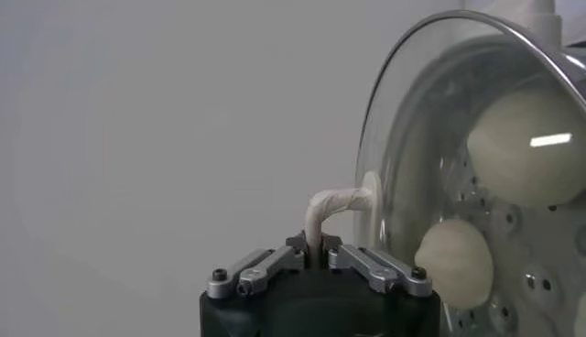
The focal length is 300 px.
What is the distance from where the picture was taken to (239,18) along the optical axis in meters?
0.522

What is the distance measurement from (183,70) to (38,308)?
453 millimetres

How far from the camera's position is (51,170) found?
496 millimetres

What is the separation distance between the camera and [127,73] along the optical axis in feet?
1.678

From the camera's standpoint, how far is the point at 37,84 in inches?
19.78

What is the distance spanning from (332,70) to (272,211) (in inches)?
10.36

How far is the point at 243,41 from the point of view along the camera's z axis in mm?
520

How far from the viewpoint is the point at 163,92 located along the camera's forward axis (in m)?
0.510

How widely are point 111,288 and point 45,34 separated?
44.1 centimetres

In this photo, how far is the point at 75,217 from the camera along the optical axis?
49.2 centimetres

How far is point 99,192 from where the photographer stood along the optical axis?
1.628 ft

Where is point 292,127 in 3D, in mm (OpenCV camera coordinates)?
(-3, -71, 514)

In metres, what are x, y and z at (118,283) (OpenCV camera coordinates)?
(-0.284, 0.183, 0.482)

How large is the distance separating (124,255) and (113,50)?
0.345 m

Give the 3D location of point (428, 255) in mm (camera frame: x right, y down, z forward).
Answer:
(122, 78, 273)

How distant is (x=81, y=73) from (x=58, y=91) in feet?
0.156

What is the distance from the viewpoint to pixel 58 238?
0.489m

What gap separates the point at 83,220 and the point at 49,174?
0.314ft
